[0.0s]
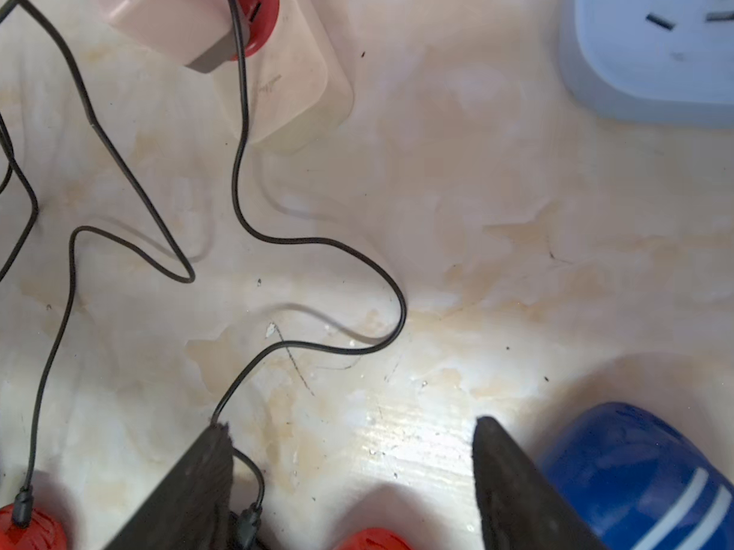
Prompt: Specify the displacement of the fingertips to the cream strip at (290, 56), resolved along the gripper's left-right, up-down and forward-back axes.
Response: You'd move 2.5 centimeters left, 7.0 centimeters up and 10.0 centimeters forward.

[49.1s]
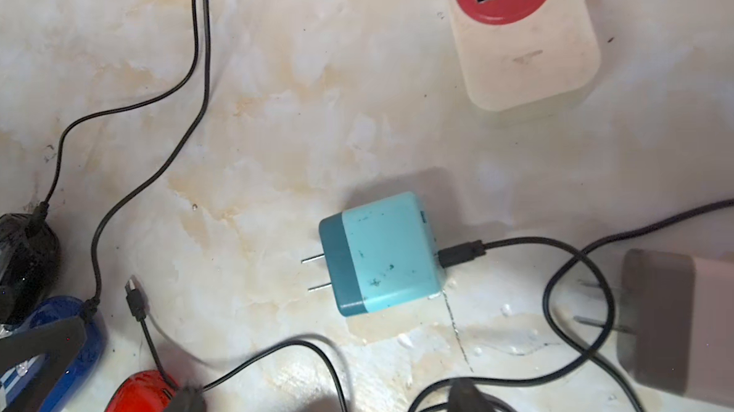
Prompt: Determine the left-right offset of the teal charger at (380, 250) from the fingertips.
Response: Roughly 2.2 centimeters right for the teal charger at (380, 250).

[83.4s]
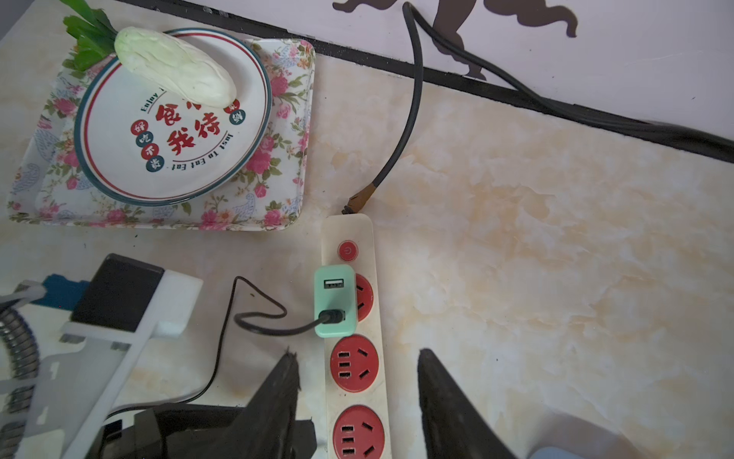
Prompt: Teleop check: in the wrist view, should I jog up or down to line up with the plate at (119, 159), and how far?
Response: Moving 2.1 centimeters up aligns it.

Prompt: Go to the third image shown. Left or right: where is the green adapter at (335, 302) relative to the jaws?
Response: Hmm, left.

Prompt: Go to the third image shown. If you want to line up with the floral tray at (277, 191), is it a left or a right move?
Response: I'd say left.

